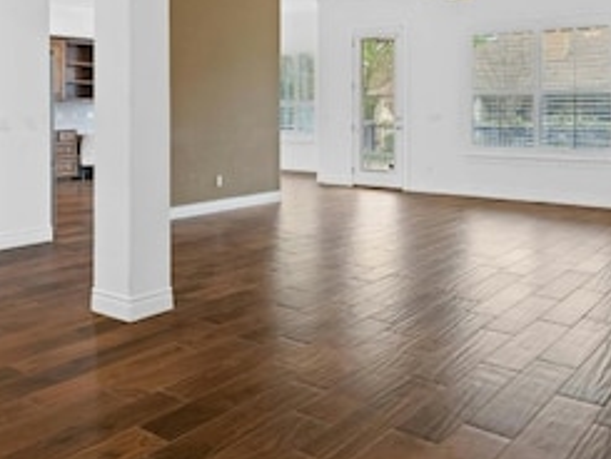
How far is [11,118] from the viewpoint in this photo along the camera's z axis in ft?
18.3

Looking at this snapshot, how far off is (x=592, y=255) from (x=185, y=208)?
4.02 metres

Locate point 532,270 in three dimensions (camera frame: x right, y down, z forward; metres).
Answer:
(1.67, 0.25, 5.64)

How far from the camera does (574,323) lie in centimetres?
437

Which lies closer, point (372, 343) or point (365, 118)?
point (372, 343)

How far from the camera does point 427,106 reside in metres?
10.0

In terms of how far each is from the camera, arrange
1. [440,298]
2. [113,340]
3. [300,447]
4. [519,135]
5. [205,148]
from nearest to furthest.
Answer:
[300,447] → [113,340] → [440,298] → [205,148] → [519,135]

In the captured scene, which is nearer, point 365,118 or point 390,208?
point 390,208

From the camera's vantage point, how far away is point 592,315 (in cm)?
454

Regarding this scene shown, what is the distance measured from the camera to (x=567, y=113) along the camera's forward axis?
9.22m

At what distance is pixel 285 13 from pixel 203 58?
480 cm

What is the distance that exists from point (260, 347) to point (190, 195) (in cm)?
440

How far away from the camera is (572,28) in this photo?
29.4 feet

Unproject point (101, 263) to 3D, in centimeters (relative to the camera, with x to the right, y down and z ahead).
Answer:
(-127, 20, 399)

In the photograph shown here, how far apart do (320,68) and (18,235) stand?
6.32 metres

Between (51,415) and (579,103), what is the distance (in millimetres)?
8180

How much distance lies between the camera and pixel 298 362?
11.3 ft

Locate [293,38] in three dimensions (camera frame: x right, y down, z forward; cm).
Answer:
(-28, -365, 1236)

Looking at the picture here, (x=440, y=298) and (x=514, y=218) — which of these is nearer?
(x=440, y=298)

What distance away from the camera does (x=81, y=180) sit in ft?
36.4

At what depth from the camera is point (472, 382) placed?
337cm

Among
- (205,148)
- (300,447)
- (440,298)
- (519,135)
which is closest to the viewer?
(300,447)

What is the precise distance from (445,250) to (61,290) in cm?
336
